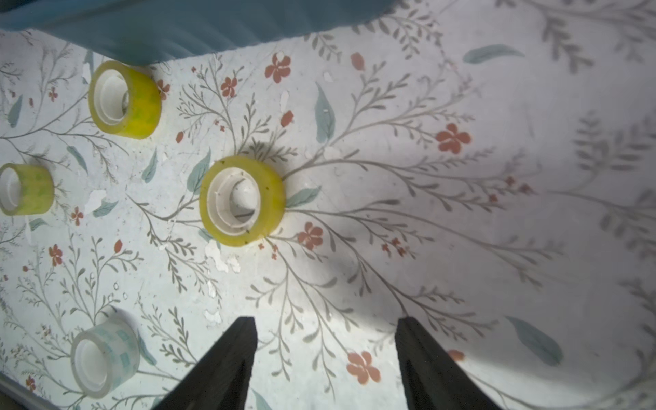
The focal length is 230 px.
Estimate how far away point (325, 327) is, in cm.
13.5
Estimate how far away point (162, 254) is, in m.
0.171
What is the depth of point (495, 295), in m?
0.110
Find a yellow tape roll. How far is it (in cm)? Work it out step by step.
Position in the image: (119, 100)
Opposite edges: (88, 92), (161, 107)
Size in pixels = √((161 - 88)² + (107 - 92)²) = 75 px
Actual size ≈ 5.1 cm
Distance from the camera = focal length · actual size / size in pixels = 230 · 5.1 / 75 = 15.6 cm
